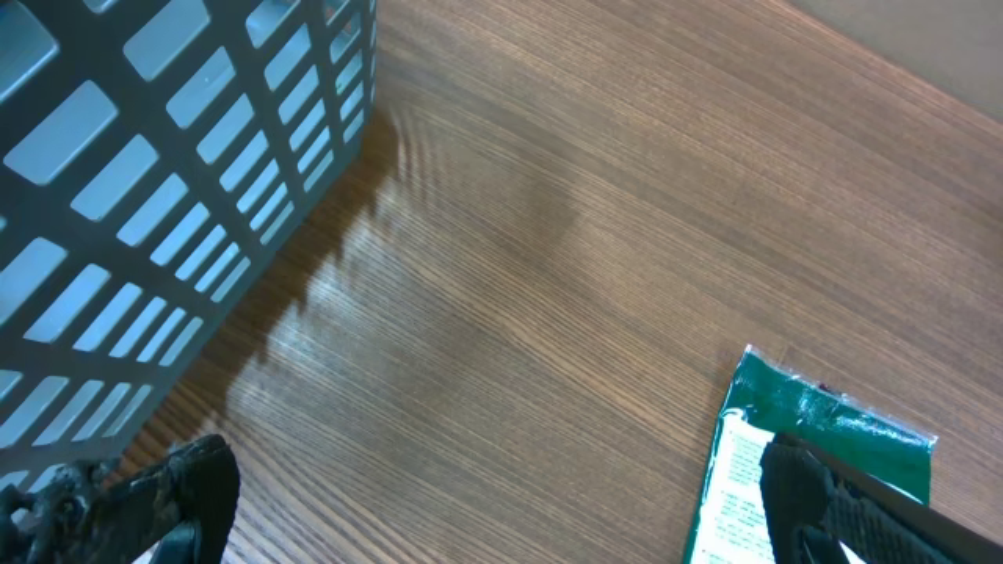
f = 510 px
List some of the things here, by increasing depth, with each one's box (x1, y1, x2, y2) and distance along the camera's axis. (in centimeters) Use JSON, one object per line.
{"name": "gray plastic basket", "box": [0, 0, 375, 490], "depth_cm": 15.2}
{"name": "green plastic packet", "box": [683, 346, 937, 564], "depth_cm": 31.4}

